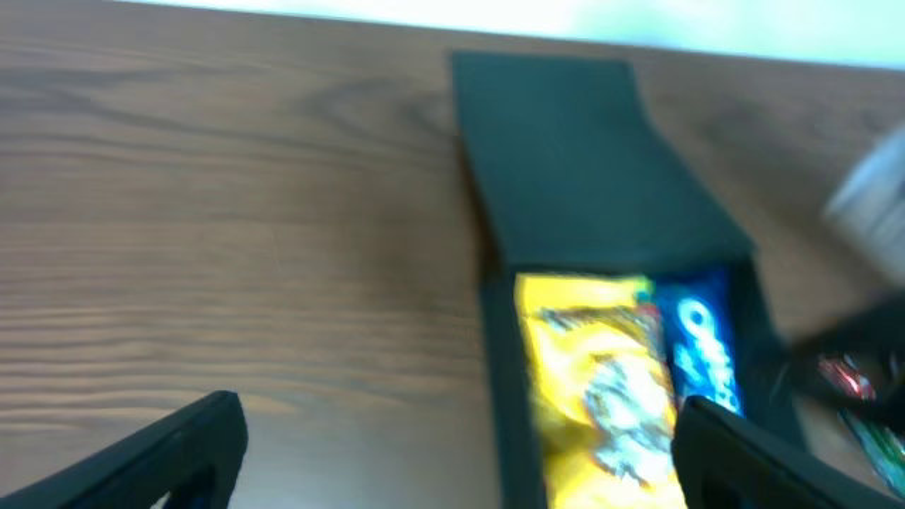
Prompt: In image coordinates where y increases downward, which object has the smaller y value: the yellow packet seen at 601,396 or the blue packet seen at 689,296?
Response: the blue packet

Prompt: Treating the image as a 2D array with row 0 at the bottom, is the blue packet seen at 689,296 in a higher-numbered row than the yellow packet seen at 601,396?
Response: yes

